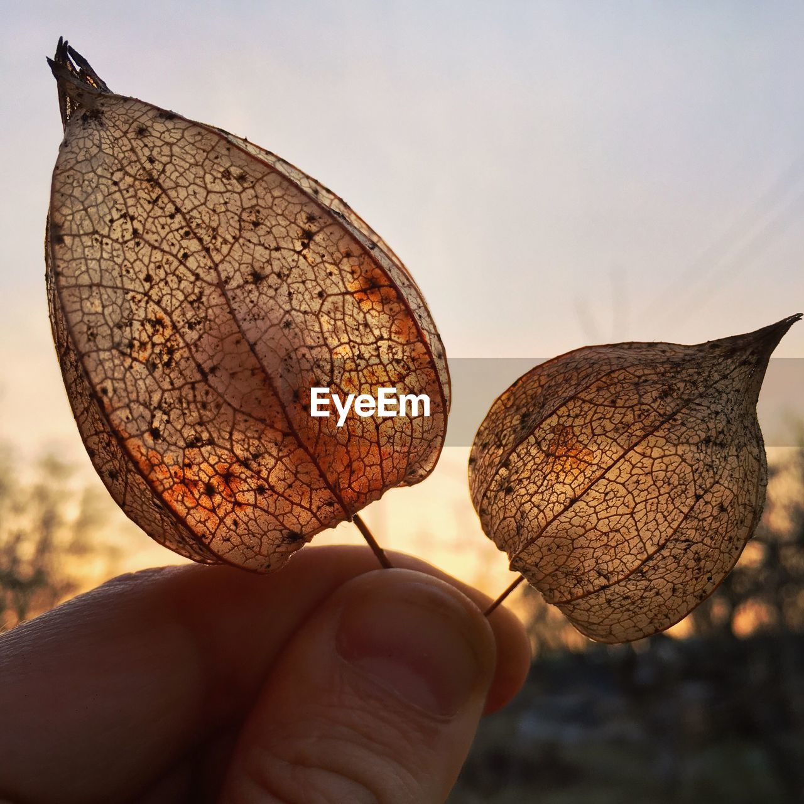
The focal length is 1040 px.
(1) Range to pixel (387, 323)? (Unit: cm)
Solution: 9.1
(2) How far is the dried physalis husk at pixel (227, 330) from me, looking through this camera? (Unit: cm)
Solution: 8.7
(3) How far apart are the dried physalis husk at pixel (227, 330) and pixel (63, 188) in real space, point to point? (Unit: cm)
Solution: 1.8
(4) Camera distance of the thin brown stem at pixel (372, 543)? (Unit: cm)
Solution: 10.1
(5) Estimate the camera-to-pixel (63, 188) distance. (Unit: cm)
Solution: 8.8
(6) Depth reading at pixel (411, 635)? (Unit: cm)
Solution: 10.6
